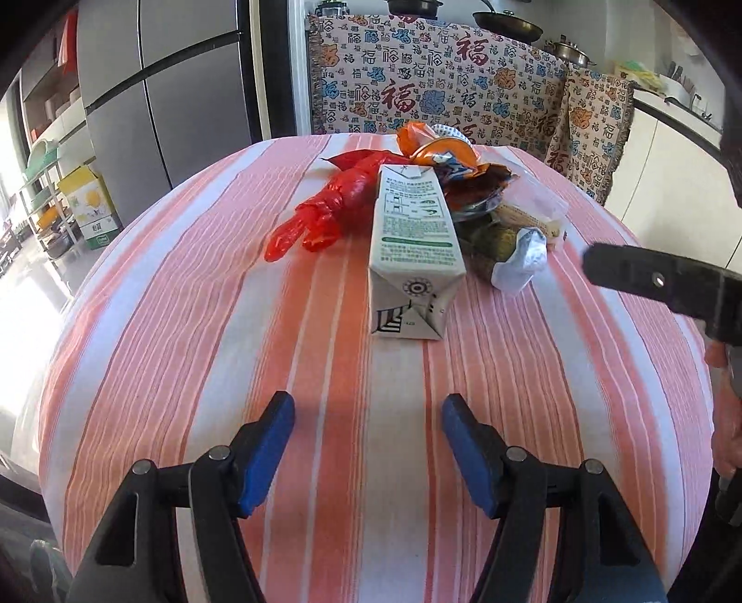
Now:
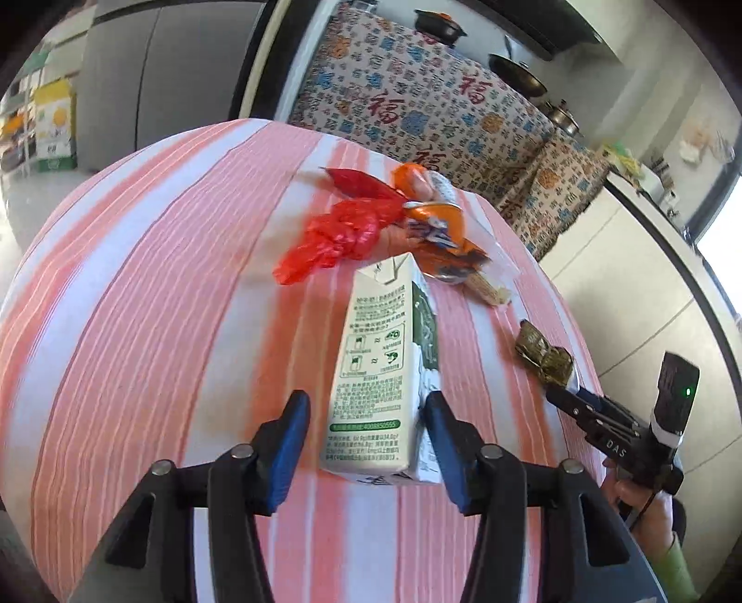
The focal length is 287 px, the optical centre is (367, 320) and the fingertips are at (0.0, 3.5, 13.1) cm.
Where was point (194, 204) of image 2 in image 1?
[206, 226]
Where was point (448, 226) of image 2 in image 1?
[455, 155]
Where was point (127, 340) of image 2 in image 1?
[146, 355]
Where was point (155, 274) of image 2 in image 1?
[170, 294]
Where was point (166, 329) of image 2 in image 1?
[178, 338]
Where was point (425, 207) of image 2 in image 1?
[424, 149]
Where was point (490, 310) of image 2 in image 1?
[548, 254]
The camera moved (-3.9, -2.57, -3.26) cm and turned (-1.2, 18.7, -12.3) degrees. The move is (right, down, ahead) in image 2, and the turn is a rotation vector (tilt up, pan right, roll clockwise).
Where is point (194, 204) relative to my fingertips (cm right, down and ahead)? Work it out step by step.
In image 1: (206, 226)
Lens distortion: noticeable, but triangulation still works here
Corrected for the turn = (206, 226) rotated by (1.2, -18.7, 12.3) degrees = (83, 138)
Disparity in x = 83 - 194 = -111 px
Pixels from centre = 83 - 367 = -284 px
Depth = (focal length × move right - pixels from centre × move ahead) / disparity = (287 × (-3.9) - (-284) × (-3.26)) / (-111) = (-1119.3 - 925.84) / (-111) = -2045.14 / (-111) = 18.4 cm
Right of the camera ≈ -13.8 cm
Down from the camera ≈ -9.2 cm
Offset = (right, down, depth) - fingertips = (-13.8, -9.2, 18.4) - (0.0, 3.5, 13.1) = (-13.8, -12.7, 5.3) cm
Would closing now pinch that exact spot? no
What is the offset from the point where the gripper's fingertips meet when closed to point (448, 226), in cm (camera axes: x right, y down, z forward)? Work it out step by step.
In image 1: (455, 155)
Lens distortion: too large to triangulate
Depth by eye ≈ 21.7 cm
Right of the camera ≈ 6.6 cm
Down from the camera ≈ -7.7 cm
Offset = (right, down, depth) - fingertips = (6.6, -7.7, 21.7) - (0.0, 3.5, 13.1) = (6.6, -11.2, 8.6) cm
Would closing now pinch that exact spot? no
